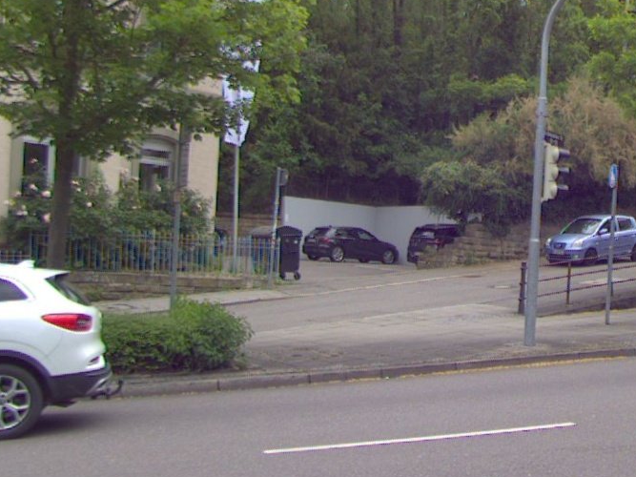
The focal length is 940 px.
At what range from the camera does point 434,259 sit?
29309 millimetres

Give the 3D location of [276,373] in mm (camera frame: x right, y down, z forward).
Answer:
(-501, 1704, 12676)

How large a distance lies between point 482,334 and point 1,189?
1334cm

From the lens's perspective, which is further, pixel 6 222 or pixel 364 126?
pixel 364 126

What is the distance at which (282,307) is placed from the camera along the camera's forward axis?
20.3 metres

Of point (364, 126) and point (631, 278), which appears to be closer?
point (631, 278)

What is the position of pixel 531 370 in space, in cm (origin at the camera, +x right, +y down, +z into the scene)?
(287, 171, 1237)

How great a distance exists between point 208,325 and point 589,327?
6810mm

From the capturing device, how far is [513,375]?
1190 centimetres

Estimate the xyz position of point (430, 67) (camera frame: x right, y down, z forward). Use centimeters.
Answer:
(550, -794, 4520)

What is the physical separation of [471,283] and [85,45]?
1114cm

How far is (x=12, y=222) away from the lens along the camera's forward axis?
2300 cm

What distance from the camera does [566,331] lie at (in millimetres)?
15264

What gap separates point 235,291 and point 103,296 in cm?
1347

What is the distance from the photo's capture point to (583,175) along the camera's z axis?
31.0 m

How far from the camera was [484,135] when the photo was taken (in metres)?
31.9

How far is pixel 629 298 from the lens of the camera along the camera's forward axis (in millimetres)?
19904

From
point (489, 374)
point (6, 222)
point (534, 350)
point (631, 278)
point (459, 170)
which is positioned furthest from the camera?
point (459, 170)

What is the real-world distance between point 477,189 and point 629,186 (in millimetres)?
7911

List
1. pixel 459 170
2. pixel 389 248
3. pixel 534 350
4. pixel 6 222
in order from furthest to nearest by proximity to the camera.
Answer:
pixel 389 248, pixel 459 170, pixel 6 222, pixel 534 350

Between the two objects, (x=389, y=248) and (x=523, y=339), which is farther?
(x=389, y=248)

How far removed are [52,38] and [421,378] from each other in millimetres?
6457

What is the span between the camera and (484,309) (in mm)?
18377
